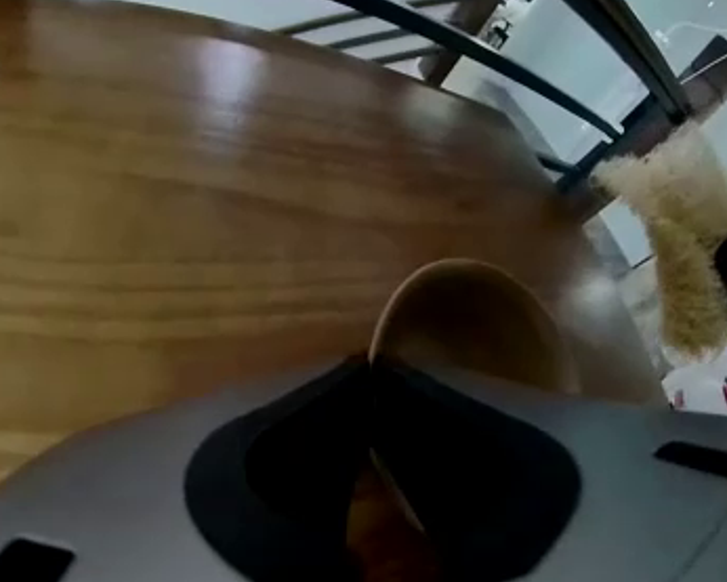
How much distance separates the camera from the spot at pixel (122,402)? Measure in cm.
12.1 cm
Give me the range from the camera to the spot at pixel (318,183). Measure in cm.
21.1 cm
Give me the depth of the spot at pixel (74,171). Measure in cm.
13.6 cm
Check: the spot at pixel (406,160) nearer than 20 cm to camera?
No
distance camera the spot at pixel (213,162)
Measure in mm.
180 mm
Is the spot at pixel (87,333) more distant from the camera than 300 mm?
No
